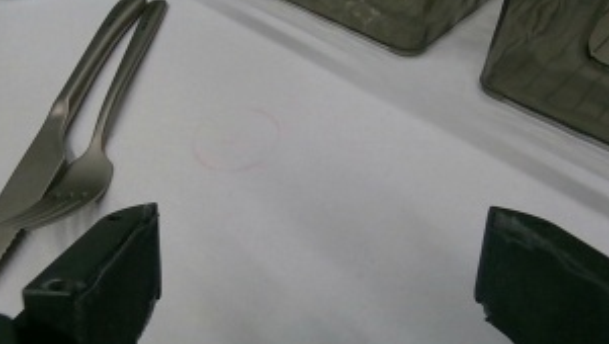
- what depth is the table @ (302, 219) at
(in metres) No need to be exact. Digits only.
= 0.16
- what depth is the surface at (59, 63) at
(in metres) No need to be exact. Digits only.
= 0.24
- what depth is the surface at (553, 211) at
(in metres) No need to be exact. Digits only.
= 0.16
